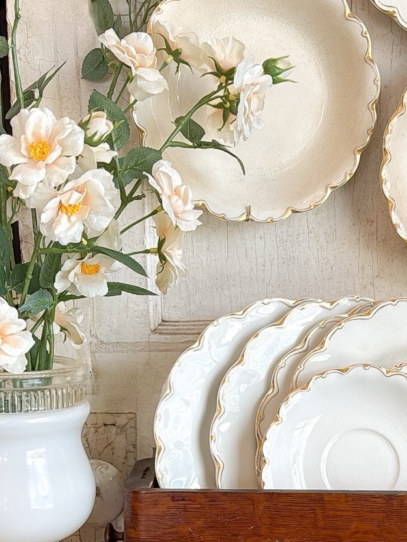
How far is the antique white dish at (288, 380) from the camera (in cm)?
107.2
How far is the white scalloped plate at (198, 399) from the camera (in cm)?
108.9
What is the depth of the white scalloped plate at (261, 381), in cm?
107.3
